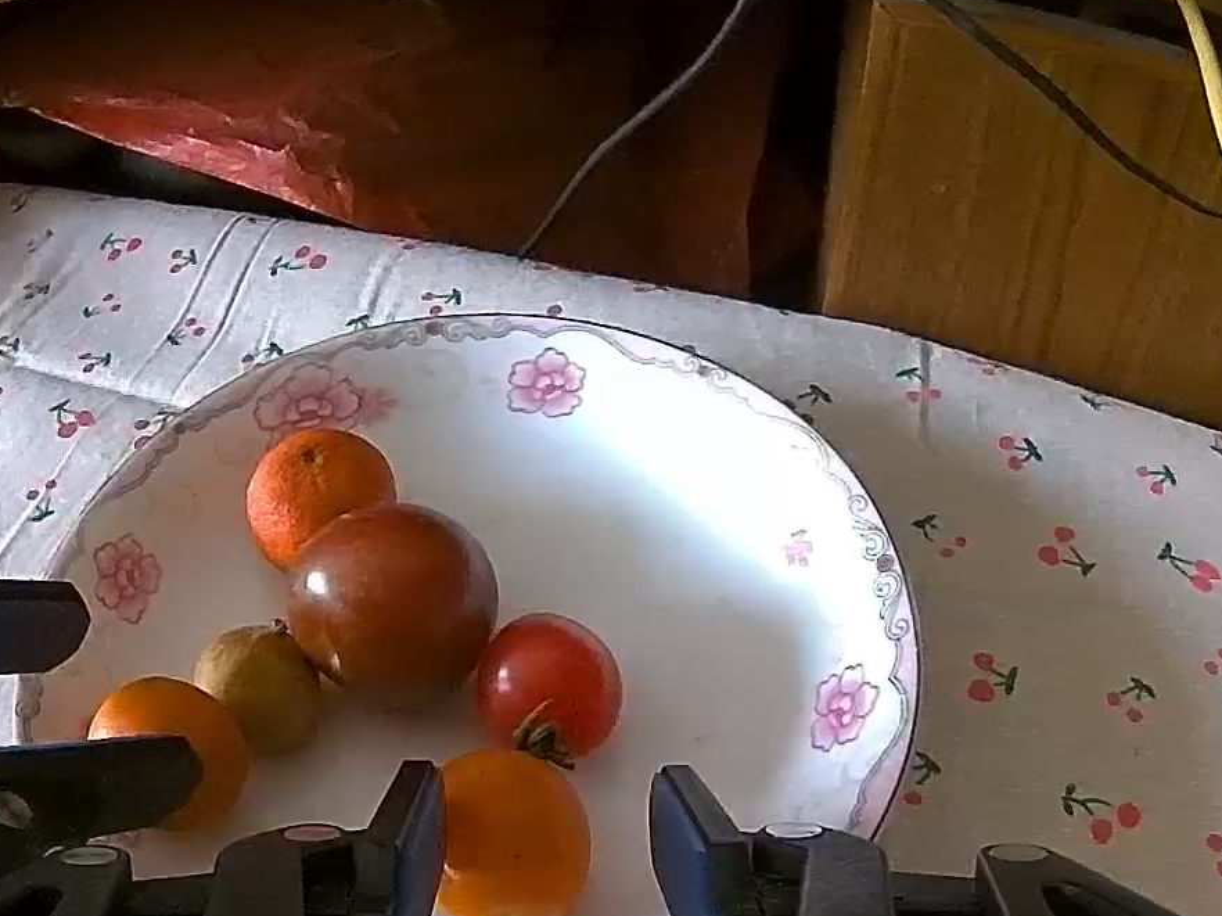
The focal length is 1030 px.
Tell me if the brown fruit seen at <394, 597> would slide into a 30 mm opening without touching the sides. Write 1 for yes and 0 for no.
0
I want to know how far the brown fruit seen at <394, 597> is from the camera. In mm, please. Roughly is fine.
193 mm
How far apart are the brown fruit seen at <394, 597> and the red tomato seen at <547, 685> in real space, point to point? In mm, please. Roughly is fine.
33 mm
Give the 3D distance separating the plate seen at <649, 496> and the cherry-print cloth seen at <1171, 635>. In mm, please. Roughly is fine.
134 mm
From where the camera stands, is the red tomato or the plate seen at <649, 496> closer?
the red tomato
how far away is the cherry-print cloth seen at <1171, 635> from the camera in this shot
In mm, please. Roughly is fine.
215 mm
